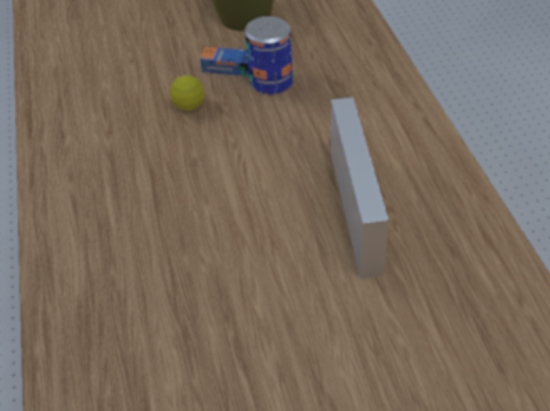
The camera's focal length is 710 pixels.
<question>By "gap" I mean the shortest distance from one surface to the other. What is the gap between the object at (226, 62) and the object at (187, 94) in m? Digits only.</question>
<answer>0.066</answer>
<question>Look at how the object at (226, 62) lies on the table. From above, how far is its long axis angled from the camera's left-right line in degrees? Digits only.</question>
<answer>11</answer>
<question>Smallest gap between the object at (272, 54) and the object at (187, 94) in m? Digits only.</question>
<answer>0.083</answer>
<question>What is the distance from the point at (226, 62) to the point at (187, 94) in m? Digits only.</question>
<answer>0.122</answer>
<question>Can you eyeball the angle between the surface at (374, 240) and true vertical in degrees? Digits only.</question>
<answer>0</answer>
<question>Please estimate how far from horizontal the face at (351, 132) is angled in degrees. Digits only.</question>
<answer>0</answer>
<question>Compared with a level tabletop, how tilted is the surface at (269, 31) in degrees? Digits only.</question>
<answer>0</answer>
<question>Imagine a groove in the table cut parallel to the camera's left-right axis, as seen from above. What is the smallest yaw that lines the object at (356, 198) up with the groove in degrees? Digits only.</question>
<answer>84</answer>
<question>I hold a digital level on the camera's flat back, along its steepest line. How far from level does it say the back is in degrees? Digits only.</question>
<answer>43</answer>
